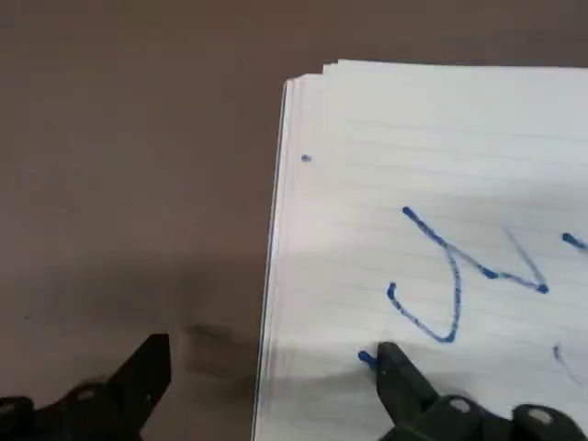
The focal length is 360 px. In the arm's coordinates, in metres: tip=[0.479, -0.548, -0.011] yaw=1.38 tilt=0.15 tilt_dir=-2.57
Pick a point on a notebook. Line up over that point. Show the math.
Notebook: at (429, 224)
Going straight down, the gripper lands at: (276, 341)
Offset right in the picture ~ 0.061 m
Offset up in the picture ~ 0.052 m
Picture right, in the arm's axes = (cos(yaw), sin(yaw)) = (cos(1.38), sin(1.38)) = (0.190, 0.982)
Picture up, in the arm's axes = (-sin(yaw), cos(yaw)) = (-0.982, 0.190)
Move = offset right * picture right + offset up * picture up = 0.061 * (0.190, 0.982) + 0.052 * (-0.982, 0.190) = (-0.039, 0.070) m
Goal = tip + move = (0.479, -0.548) + (-0.039, 0.070) = (0.440, -0.478) m
Distance to move = sqrt((-0.039)**2 + 0.070**2) = 0.080 m
Lined up already (within 0.02 m)? 0.080 >= 0.02, so no
